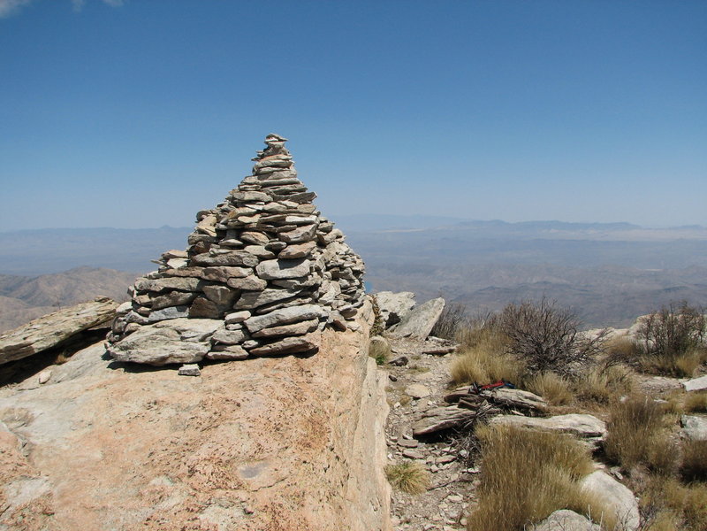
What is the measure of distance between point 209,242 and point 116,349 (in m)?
2.41

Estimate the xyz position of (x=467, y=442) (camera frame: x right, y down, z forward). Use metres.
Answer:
(2.23, 3.46, 7.58)

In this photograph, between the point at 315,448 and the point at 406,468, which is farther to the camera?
the point at 406,468

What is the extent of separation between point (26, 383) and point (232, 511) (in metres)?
6.37

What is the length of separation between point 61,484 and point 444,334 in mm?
14348

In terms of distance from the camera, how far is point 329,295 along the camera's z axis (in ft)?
25.6

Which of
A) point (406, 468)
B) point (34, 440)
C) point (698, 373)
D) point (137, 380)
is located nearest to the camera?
point (34, 440)

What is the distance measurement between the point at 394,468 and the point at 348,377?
2.20 metres

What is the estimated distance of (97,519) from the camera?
10.7ft

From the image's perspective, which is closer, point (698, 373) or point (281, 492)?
point (281, 492)

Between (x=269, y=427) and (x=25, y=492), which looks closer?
(x=25, y=492)

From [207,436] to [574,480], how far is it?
5.70 meters

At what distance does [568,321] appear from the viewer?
493 inches

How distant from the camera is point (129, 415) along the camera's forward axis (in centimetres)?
472

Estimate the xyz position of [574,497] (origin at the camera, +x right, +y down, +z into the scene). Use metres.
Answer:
(3.23, 3.38, 5.67)

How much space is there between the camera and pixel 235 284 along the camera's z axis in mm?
6430

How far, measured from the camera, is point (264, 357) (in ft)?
20.4

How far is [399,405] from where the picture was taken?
959cm

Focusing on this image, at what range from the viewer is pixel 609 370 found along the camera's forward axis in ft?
34.4

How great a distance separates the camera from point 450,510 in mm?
6191

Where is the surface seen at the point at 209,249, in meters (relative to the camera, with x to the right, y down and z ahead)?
(-2.80, -0.32, 7.52)

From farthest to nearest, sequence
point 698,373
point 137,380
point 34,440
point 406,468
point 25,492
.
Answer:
point 698,373 → point 406,468 → point 137,380 → point 34,440 → point 25,492

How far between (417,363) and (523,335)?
329 cm
